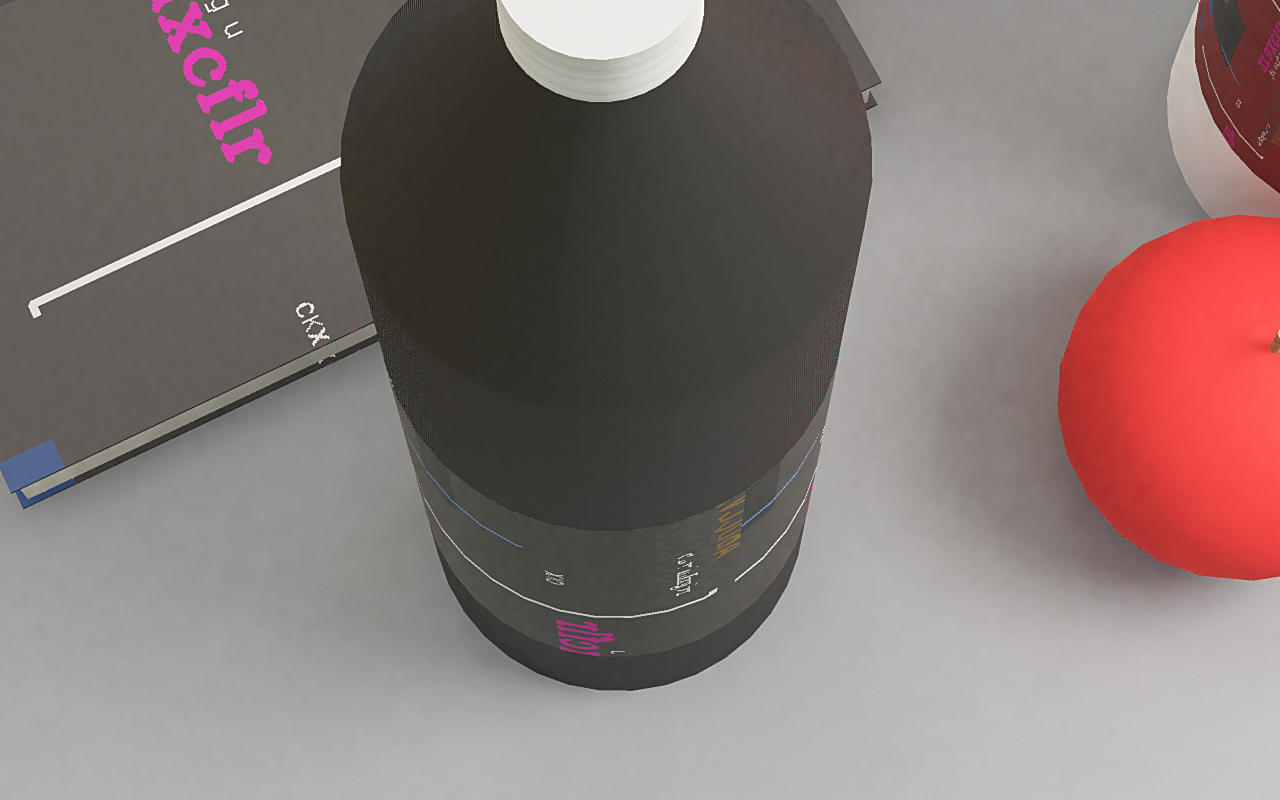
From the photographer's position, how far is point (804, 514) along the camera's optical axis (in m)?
0.678

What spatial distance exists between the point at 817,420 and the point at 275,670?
0.189 m

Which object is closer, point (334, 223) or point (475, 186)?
point (475, 186)

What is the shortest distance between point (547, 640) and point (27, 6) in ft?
0.689

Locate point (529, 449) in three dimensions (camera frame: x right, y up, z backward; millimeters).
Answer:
(-19, -8, -527)

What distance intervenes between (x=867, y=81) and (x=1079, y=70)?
0.057 metres

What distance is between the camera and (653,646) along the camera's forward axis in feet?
2.221

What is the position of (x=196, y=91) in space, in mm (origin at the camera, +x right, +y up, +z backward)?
(-107, 74, -748)

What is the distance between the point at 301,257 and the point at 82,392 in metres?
0.060

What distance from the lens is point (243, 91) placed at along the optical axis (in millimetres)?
748

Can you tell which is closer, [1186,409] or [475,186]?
[475,186]

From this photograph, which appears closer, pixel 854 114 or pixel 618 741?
pixel 854 114

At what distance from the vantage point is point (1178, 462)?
2.197ft

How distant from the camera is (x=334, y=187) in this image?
2.431 ft

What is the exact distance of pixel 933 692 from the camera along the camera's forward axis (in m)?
0.722

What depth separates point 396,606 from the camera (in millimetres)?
728

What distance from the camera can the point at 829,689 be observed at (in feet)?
2.369

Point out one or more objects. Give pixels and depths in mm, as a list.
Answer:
- bottle (610, 307): 482 mm
